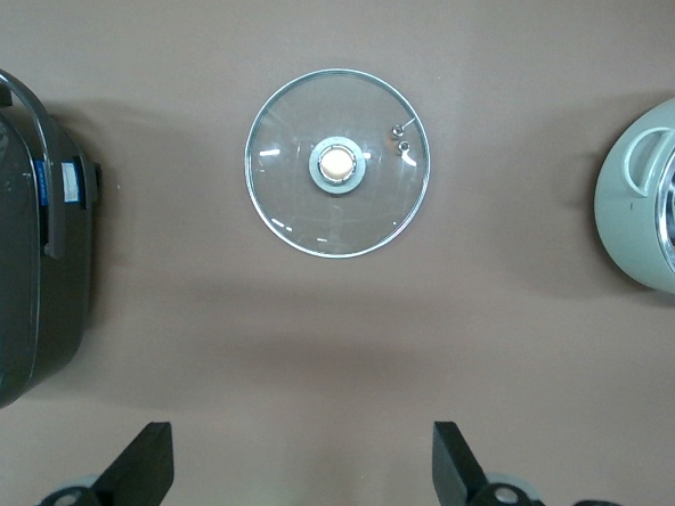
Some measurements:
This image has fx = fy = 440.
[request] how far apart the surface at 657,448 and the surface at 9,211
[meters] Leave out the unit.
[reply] 0.871
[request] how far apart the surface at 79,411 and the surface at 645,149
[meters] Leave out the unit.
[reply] 0.809
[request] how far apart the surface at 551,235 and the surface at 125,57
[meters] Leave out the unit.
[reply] 0.600
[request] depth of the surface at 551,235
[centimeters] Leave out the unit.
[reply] 59.1
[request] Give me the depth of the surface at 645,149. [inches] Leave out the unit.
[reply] 18.8
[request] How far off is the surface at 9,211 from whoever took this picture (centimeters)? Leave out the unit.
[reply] 42.1
